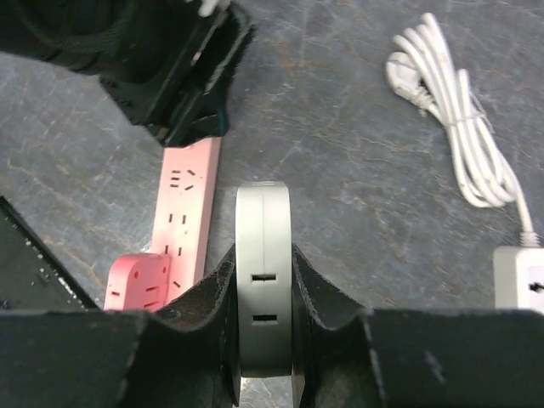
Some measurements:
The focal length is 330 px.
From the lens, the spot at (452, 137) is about 27.5 centimetres away.
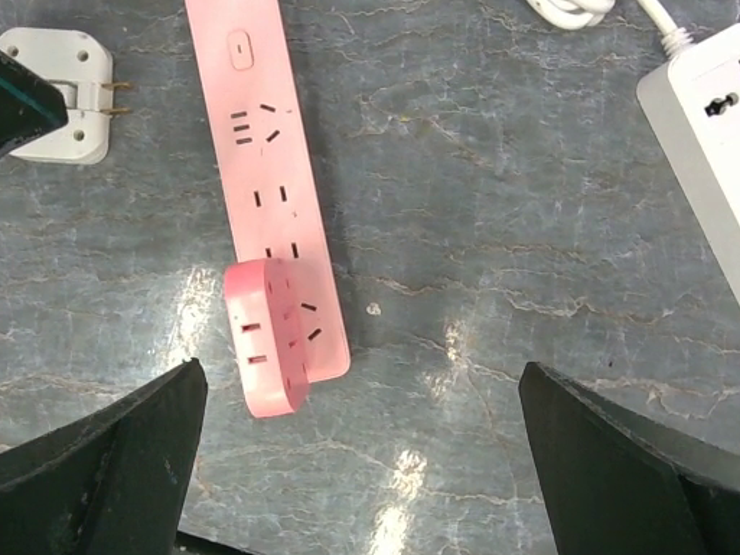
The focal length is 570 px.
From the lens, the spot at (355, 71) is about 30.1 centimetres away.
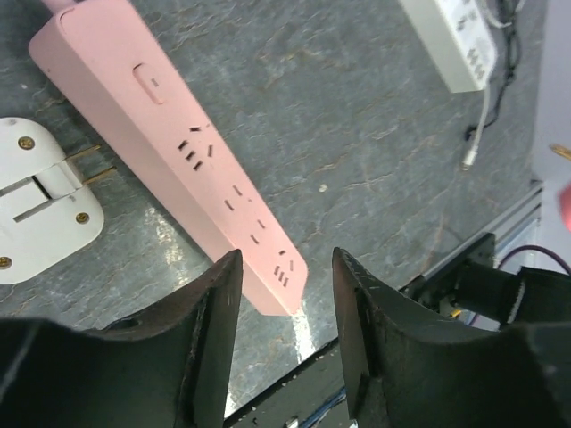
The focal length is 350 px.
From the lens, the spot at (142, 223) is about 20.1 centimetres away.
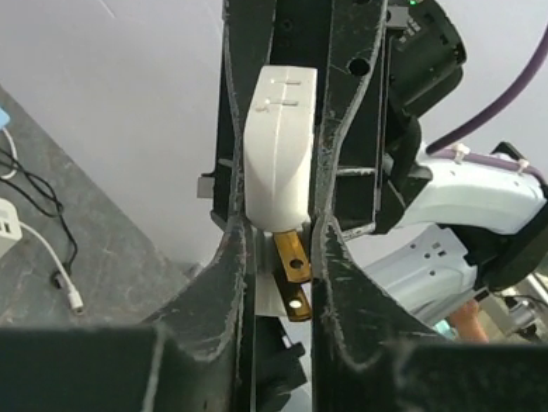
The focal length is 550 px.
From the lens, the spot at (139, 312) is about 64.6 centimetres away.
